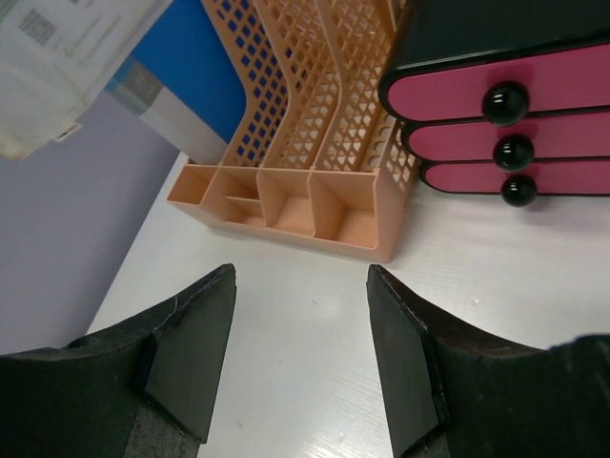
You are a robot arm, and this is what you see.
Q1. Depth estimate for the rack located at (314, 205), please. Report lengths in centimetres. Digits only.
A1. 42.5

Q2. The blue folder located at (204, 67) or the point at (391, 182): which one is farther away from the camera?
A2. blue folder located at (204, 67)

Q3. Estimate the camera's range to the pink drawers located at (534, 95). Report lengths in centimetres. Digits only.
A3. 25.5

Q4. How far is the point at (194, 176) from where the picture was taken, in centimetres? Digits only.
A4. 57.4

